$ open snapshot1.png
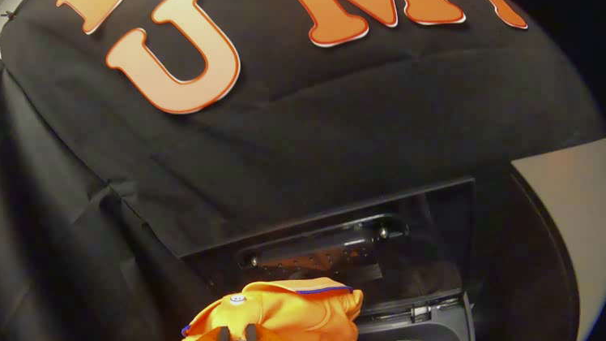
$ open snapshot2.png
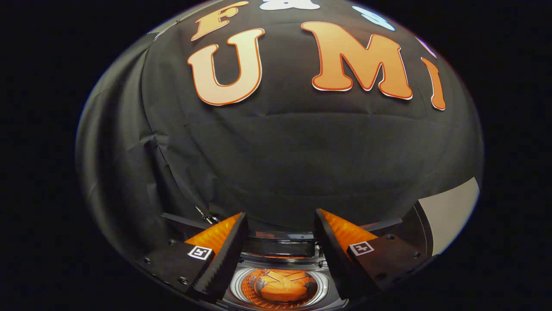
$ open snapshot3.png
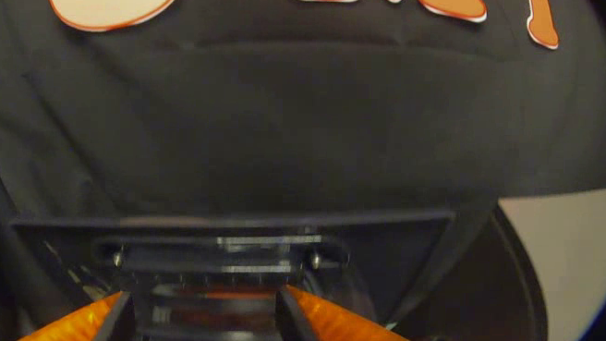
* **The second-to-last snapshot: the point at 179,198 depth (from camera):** 56.2 centimeters.
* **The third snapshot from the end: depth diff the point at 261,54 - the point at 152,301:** -10.6 centimeters.
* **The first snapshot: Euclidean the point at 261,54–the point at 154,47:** 24.1 centimeters.
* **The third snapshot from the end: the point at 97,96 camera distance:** 50.9 centimeters.
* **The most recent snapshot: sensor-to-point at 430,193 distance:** 62.0 centimeters.
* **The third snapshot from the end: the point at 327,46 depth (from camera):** 46.3 centimeters.
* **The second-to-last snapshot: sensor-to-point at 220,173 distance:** 60.1 centimeters.
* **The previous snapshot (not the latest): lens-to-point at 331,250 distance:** 7.4 centimeters.
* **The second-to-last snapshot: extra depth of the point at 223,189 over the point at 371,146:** 26.3 centimeters.
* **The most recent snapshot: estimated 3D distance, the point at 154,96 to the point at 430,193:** 60.2 centimeters.
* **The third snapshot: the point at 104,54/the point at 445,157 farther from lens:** The point at 445,157.
